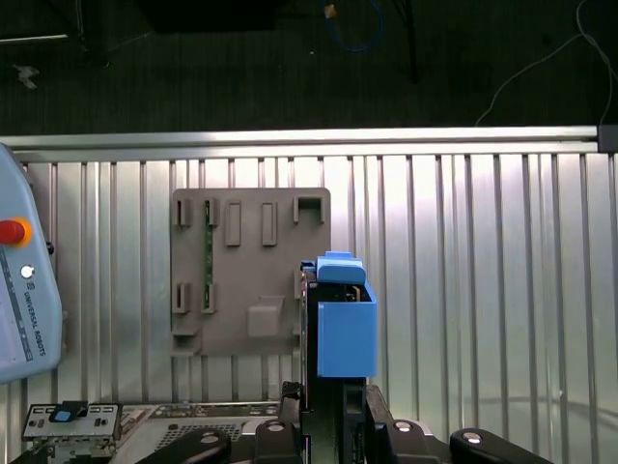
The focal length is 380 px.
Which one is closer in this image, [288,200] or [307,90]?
[288,200]

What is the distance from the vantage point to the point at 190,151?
0.51 m

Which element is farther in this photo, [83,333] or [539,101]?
[539,101]

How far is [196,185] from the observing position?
1.665 feet

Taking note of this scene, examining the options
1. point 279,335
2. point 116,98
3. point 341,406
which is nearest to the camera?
point 341,406

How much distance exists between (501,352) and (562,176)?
252 millimetres

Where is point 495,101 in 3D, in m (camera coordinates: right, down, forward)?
(0.667, -0.486, 1.356)

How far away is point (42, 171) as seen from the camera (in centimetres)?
50.6

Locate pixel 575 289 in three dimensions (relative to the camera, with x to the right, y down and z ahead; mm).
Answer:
(359, 71, 510)

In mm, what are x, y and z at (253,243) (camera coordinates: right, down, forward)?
(-73, 8, 497)

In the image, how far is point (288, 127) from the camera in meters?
1.34

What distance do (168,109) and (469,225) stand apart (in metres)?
1.17

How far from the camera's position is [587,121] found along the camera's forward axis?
1.36 meters

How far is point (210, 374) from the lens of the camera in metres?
0.50

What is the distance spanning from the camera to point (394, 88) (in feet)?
4.42

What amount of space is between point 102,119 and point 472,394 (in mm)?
1408

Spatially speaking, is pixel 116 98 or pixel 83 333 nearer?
pixel 83 333

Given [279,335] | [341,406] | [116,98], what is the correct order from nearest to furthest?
1. [341,406]
2. [279,335]
3. [116,98]

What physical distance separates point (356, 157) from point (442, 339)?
269mm

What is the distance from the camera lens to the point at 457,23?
136.4 cm

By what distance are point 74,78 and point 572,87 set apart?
178.4 centimetres

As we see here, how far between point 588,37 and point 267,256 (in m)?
1.57

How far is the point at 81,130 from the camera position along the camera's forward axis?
52.61 inches
